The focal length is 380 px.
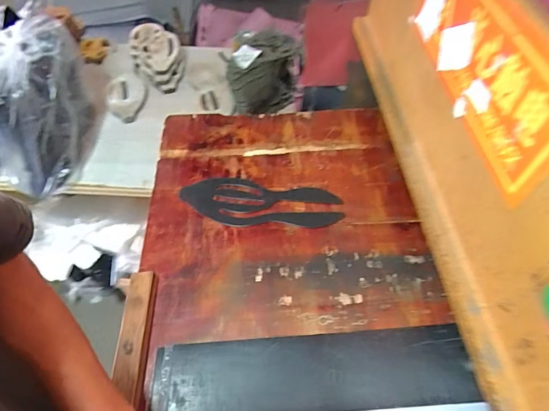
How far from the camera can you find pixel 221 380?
1.544 ft

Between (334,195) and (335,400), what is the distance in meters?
0.314

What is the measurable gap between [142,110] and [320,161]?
576 millimetres

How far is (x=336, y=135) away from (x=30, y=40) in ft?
2.012

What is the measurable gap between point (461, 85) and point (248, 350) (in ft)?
1.389

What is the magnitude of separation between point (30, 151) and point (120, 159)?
192mm

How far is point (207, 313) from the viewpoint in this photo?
529mm

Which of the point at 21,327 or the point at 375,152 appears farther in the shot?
the point at 375,152

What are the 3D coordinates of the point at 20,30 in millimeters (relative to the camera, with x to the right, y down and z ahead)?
(-495, -341, 734)

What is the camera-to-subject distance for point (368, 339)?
50.3cm

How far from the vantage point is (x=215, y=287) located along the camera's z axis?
0.550 metres

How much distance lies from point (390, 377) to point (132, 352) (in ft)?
1.072

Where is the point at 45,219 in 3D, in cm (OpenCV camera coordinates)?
(-69.7, 4.2, 114.7)

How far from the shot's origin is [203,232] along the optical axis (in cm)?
61.0

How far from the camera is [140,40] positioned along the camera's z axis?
41.46 inches

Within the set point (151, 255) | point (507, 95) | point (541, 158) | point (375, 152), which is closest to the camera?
point (541, 158)

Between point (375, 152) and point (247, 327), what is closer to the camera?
point (247, 327)

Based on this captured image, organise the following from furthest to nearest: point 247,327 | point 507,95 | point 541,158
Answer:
point 247,327 > point 507,95 > point 541,158

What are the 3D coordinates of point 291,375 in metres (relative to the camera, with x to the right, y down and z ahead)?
(0.022, 0.215, 0.476)

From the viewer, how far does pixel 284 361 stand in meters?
0.485

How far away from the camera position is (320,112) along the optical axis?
76.2 cm

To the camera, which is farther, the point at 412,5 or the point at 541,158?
the point at 412,5

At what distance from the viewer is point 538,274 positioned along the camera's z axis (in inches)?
13.67
